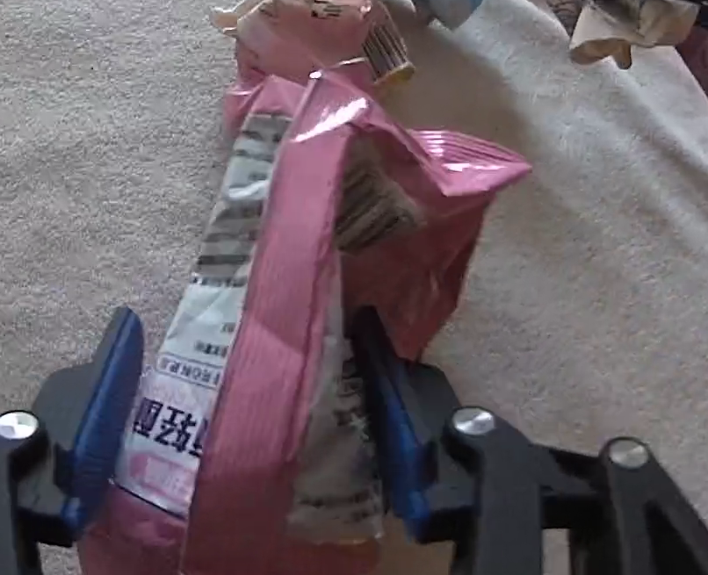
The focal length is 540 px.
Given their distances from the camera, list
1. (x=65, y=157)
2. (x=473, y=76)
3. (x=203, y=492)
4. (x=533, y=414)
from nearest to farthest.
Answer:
(x=203, y=492) → (x=65, y=157) → (x=533, y=414) → (x=473, y=76)

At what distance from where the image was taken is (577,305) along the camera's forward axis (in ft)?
0.573

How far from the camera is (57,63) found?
142 mm

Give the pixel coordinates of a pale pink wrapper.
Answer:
[311, 20]

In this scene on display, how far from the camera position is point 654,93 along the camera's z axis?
25.1 cm

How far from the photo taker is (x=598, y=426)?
161 mm

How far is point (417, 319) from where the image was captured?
0.121m

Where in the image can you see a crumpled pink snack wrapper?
(304, 285)

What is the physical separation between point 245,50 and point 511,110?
115 mm

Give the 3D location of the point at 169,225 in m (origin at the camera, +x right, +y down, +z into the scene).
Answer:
(-0.049, -0.016, 0.137)

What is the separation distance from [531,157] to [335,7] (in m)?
0.099

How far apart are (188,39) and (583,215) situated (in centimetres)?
15.8

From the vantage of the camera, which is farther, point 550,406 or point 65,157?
point 550,406

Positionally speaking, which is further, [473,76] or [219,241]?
[473,76]

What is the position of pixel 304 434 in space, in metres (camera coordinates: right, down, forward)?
(-0.007, 0.023, 0.081)

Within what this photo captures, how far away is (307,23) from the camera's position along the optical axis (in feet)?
0.436

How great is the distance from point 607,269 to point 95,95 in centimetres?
18.7

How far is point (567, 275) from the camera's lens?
0.178 m

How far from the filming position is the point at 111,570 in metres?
0.084
